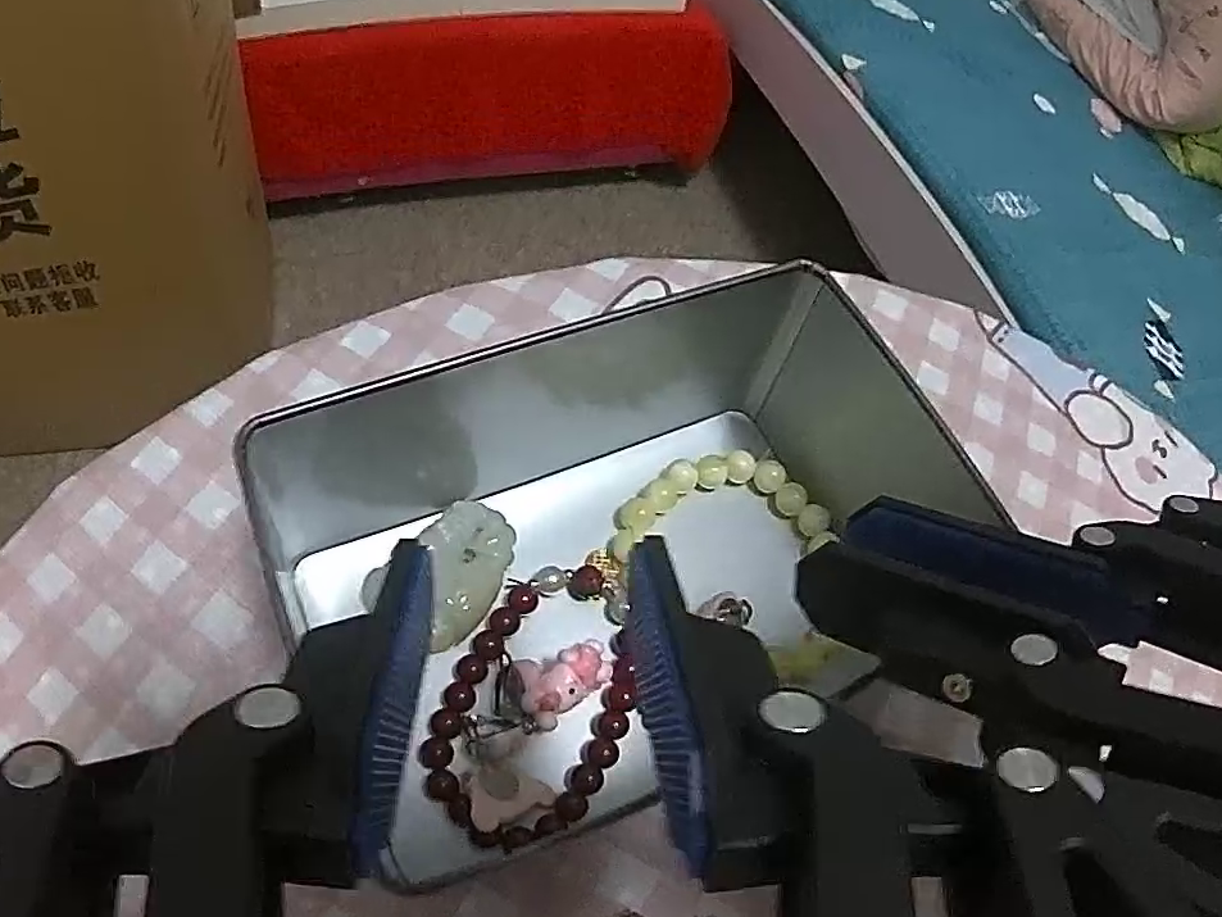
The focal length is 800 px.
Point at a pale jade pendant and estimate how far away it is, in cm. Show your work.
Position in the image: (469, 563)
Endpoints: (463, 500), (476, 627)
Size in the image = sqrt((476 - 463)^2 + (627 - 500)^2) = 128 px
Actual size: about 3.4 cm
Distance = focal length * actual size / size in the image = 800 * 3.4 / 128 = 21.2 cm
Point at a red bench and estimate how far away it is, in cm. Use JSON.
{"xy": [482, 95], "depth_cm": 115.1}
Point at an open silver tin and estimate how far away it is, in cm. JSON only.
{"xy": [534, 377], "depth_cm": 17.8}
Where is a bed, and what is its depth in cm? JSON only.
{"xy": [1111, 198], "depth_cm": 86.8}
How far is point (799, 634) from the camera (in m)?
0.199
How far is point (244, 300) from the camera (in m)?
0.915
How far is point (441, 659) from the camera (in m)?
0.188
